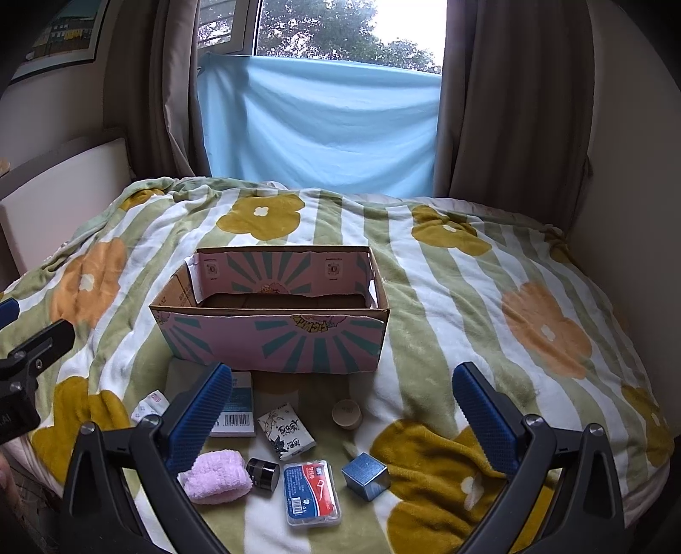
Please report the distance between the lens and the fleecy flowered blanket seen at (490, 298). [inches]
Approximately 18.0 in.
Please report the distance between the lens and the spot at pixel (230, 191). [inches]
Approximately 30.7 in.
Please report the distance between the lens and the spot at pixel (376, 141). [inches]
Approximately 37.6 in.
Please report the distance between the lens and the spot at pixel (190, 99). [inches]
Approximately 28.8 in.
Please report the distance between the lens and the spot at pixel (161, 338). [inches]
Approximately 13.4 in.
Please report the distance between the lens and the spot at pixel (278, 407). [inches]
Approximately 11.4 in.
